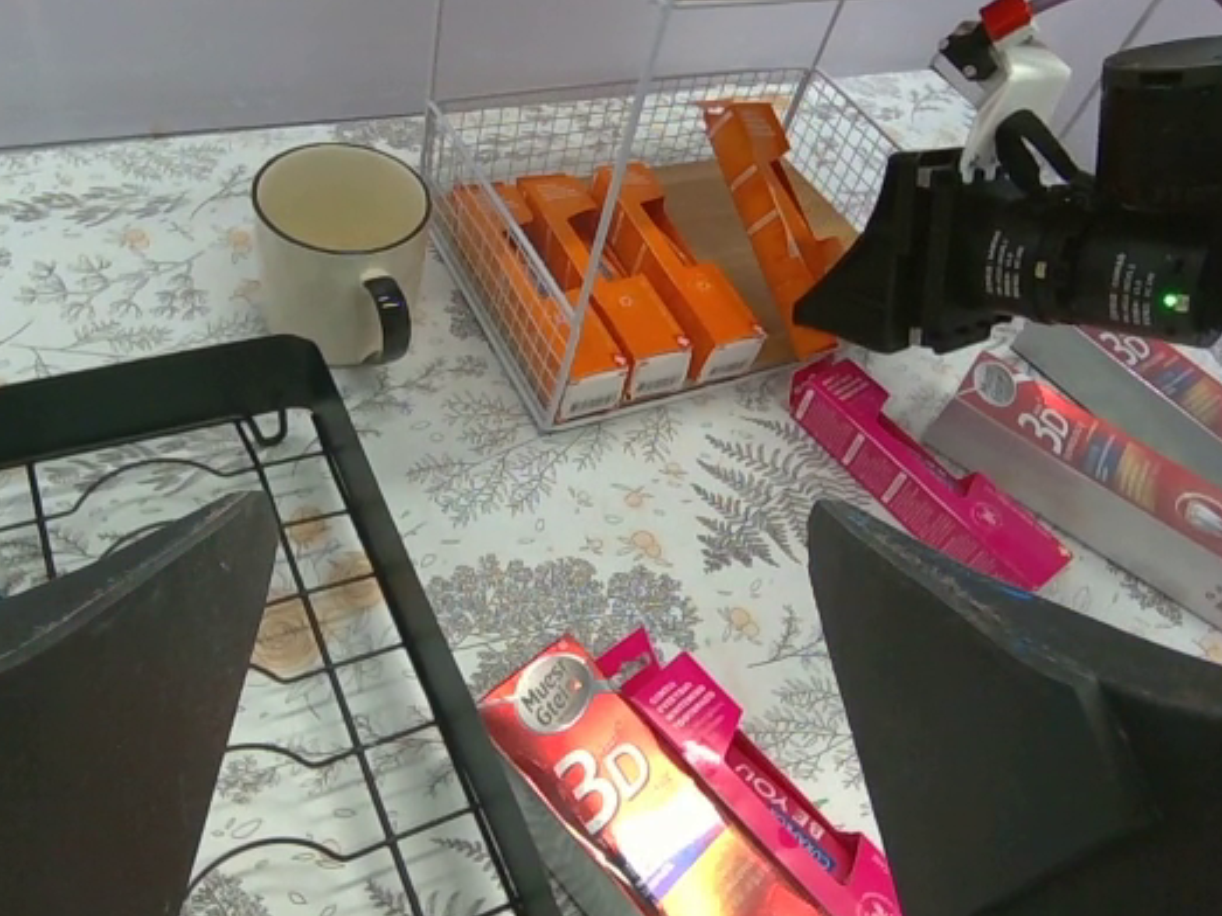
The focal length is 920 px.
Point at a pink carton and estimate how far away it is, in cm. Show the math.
Pixel: (963, 517)
Opposite edges: (796, 373), (1042, 585)
Size in the image = sqrt((1042 - 796)^2 + (585 - 373)^2) = 325 px
Physical size: about 16.7 cm
Depth = focal length * physical size / size in the image = 920 * 16.7 / 325 = 47.3 cm
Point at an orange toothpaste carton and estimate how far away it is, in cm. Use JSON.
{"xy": [561, 225], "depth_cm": 54.1}
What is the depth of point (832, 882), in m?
0.332
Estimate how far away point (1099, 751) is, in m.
0.072
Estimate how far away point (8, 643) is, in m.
0.084
